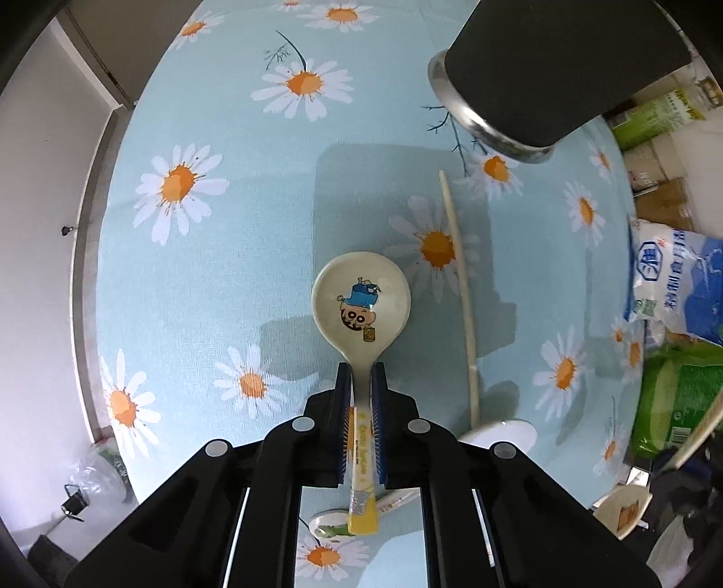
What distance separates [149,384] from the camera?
0.374ft

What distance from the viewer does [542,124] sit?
4.82 inches

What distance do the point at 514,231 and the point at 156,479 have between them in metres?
0.272

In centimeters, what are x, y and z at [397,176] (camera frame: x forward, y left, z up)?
(14.0, -1.8, 6.9)

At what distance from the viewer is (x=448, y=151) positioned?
0.480ft

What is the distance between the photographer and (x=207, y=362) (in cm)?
12.1

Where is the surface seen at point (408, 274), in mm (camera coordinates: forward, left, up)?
(139, -22, 14)

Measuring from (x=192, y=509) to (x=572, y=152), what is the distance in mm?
319

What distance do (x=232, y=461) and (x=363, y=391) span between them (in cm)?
6.9

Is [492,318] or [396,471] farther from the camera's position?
[492,318]

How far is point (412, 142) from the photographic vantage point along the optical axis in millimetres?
142

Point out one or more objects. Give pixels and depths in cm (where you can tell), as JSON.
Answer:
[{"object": "blue-and-white bag", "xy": [673, 289]}, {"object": "daisy tablecloth", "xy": [226, 271], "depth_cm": 12.4}, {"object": "long white spoon", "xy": [461, 279], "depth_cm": 14.4}, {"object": "green pack", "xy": [682, 406]}, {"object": "small spoon", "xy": [329, 527], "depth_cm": 12.5}]

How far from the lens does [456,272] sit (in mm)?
144

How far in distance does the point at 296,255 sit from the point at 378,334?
0.054 meters

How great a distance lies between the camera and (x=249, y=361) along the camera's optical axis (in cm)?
12.5

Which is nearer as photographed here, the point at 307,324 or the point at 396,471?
the point at 396,471

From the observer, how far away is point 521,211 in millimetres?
154
